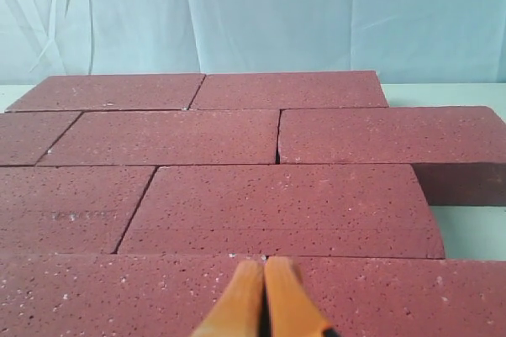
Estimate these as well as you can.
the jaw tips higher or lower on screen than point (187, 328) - Higher
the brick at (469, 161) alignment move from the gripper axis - Right by 18.7 cm, down by 4.5 cm
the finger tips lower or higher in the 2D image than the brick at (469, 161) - Lower
